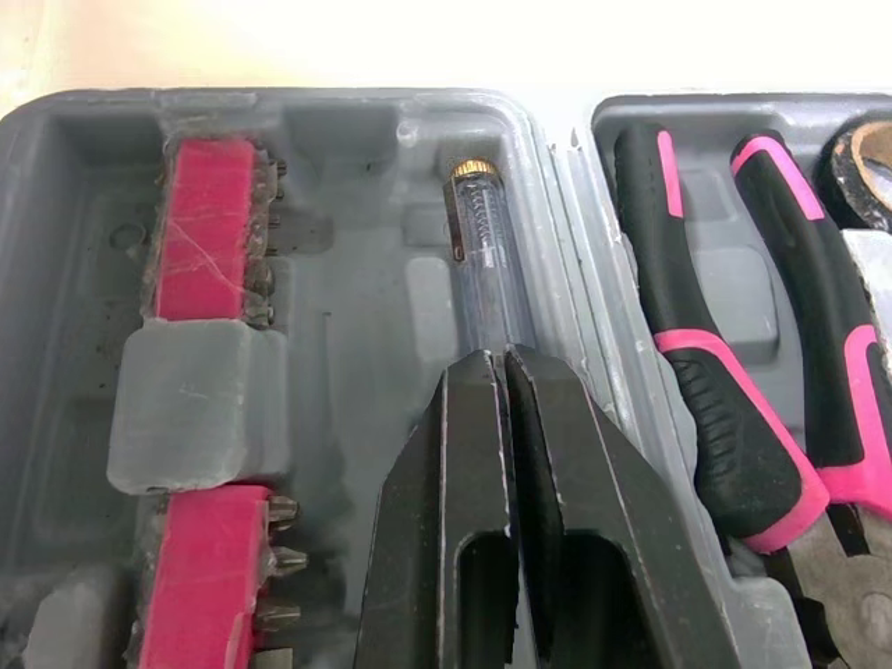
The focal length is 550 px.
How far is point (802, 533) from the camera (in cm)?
9.7
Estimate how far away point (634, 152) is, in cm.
12.9
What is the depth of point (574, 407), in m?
0.071
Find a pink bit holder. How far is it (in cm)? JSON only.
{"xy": [218, 209], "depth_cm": 11.4}
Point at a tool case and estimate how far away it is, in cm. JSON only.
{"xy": [354, 300], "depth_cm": 11.8}
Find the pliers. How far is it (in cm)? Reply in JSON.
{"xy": [696, 363], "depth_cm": 10.7}
